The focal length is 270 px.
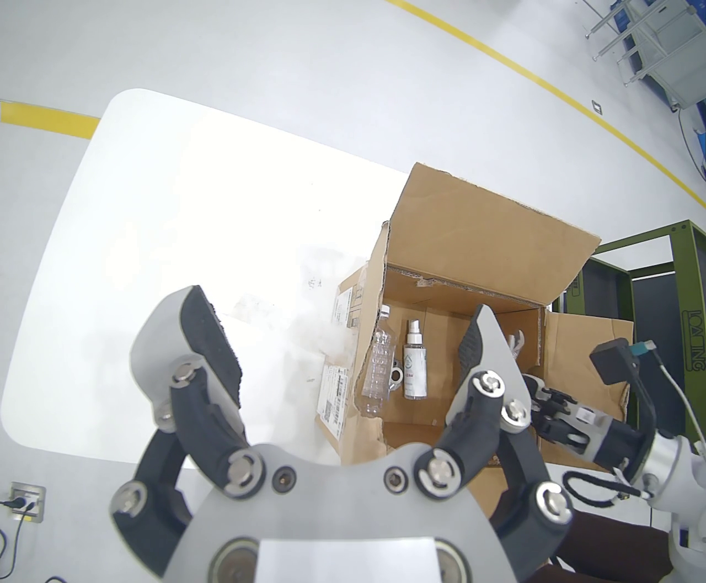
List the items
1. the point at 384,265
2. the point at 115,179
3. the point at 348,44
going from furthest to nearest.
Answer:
1. the point at 348,44
2. the point at 115,179
3. the point at 384,265

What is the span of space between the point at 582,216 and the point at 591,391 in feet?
6.357

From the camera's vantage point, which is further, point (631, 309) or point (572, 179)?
point (572, 179)

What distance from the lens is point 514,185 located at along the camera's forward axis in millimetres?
1534

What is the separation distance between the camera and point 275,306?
0.447 metres

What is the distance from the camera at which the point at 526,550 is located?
0.054 m

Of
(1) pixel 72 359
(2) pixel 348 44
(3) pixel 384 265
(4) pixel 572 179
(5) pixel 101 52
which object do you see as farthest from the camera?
(4) pixel 572 179

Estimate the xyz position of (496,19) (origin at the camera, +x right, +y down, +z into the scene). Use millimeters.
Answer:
(1141, -2058, 1780)

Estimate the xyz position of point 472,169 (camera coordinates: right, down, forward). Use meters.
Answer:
(0.725, -0.698, 1.452)

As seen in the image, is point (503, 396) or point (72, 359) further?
point (72, 359)

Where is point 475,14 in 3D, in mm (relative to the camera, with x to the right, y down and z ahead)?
(946, -2009, 1712)

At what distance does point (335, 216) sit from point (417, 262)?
223 millimetres

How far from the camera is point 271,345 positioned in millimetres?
435

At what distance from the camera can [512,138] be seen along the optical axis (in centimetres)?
159.5

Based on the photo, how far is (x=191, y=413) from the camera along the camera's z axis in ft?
0.235

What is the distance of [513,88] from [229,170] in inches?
86.08

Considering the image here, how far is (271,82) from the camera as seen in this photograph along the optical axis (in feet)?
3.843

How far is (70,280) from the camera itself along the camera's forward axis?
362mm

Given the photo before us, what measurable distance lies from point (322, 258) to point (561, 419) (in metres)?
0.409

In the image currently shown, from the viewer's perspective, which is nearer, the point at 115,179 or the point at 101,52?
the point at 115,179

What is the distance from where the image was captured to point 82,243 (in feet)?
1.227

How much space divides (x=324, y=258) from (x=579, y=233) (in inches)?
14.91

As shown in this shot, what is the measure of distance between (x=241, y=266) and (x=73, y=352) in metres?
0.265
